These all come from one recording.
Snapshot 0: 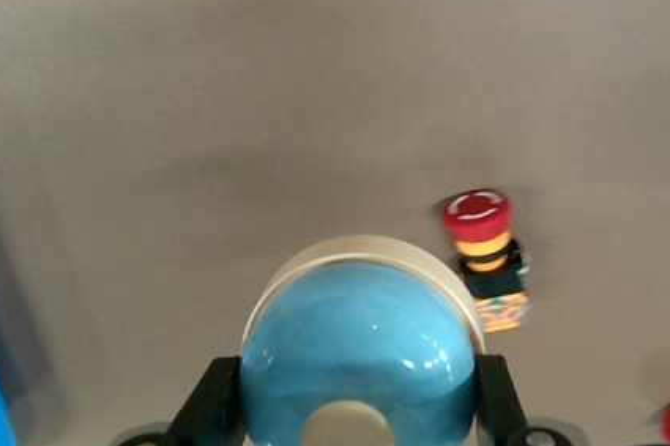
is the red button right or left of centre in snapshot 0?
right
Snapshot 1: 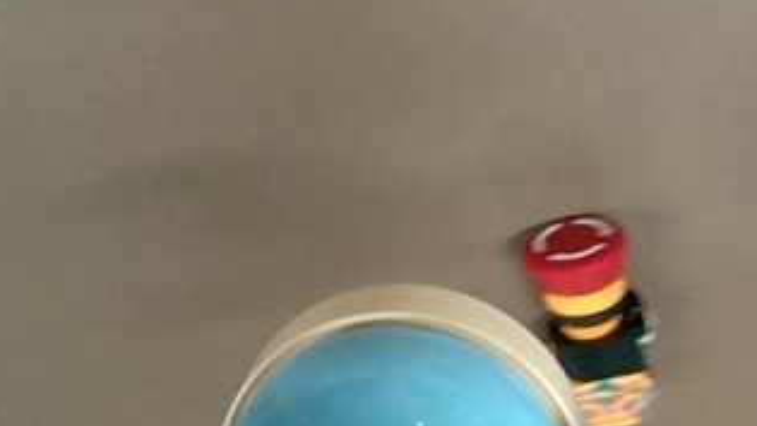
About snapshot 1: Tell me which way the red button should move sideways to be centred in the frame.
left
